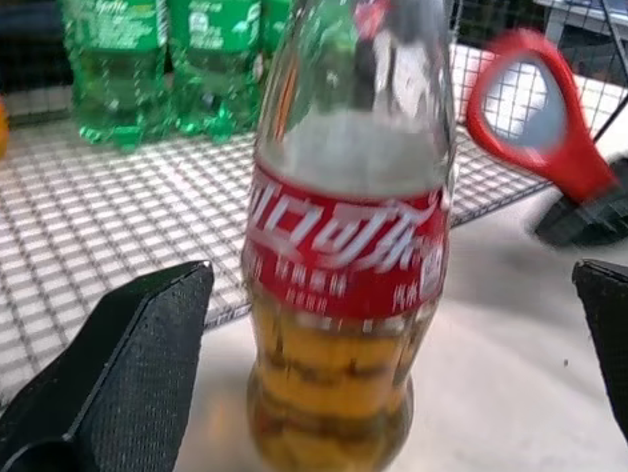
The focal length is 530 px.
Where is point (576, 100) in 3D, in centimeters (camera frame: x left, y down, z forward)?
(-10.7, -5.5, 20.9)

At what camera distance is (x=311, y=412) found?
5.94 inches

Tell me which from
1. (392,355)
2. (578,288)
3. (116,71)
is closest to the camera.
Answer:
(578,288)

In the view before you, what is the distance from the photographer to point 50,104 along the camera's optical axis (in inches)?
16.20

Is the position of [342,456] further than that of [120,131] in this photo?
No

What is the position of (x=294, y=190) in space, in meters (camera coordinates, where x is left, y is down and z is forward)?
(0.004, -0.010, 0.118)

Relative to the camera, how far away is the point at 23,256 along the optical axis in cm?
25.5

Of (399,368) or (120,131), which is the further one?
(120,131)

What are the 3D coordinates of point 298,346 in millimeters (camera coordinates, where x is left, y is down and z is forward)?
(4, 28, 137)

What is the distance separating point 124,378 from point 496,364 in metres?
0.174

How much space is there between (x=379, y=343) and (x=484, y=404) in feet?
0.266

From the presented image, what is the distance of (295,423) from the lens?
156 millimetres

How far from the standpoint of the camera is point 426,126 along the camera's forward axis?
0.377 ft

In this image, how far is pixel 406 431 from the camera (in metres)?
0.173

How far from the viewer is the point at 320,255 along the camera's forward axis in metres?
0.121

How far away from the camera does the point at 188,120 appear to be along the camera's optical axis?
0.390 metres

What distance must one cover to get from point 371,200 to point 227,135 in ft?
0.979

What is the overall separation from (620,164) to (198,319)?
216 millimetres

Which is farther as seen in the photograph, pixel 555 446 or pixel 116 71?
pixel 116 71

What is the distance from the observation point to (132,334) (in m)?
0.071

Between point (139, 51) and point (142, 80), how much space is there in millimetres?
21

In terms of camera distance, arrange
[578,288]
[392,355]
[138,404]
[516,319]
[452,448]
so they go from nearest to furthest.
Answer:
[138,404]
[578,288]
[392,355]
[452,448]
[516,319]

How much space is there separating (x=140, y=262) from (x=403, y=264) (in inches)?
6.57
